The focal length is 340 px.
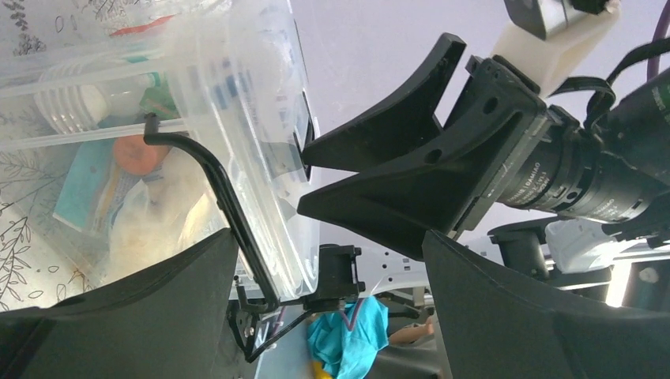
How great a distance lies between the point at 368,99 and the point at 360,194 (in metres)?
0.537

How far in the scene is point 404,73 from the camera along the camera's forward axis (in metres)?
0.664

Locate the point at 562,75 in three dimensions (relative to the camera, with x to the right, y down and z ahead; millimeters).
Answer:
(110, -58, 164)

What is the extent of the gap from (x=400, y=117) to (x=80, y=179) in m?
0.198

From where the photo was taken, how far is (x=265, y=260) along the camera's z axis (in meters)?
0.173

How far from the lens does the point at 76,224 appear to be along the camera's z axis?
0.188 meters

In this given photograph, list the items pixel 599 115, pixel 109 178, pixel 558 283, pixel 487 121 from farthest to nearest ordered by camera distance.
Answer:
pixel 558 283 > pixel 109 178 > pixel 599 115 > pixel 487 121

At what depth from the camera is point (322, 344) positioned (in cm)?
79.6

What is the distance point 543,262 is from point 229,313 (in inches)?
16.04

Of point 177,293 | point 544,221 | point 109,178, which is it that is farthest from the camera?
point 544,221

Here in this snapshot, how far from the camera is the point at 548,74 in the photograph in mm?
164

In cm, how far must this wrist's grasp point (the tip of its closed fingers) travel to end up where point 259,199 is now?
3.8

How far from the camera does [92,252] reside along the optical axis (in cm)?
20.8

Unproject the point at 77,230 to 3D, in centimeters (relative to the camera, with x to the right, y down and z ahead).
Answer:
(-15.1, 2.2, 19.5)

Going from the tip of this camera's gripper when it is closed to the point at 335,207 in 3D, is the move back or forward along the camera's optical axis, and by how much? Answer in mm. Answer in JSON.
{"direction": "forward", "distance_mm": 41}

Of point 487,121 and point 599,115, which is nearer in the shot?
point 487,121

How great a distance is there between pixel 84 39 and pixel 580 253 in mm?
496

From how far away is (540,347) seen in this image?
66 mm

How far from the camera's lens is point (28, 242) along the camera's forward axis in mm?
174

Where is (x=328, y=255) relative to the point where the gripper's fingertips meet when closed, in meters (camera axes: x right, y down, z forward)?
(-0.009, 0.063, 0.302)

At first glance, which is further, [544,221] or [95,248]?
[544,221]

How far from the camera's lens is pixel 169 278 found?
9.0 centimetres

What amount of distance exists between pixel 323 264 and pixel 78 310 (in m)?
0.391

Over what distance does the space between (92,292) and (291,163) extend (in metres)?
0.141

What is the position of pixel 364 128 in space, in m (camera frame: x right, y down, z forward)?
(0.019, -0.043, 0.227)

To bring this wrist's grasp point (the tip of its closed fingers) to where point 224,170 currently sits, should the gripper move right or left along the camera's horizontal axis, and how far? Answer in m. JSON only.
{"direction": "left", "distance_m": 0.042}
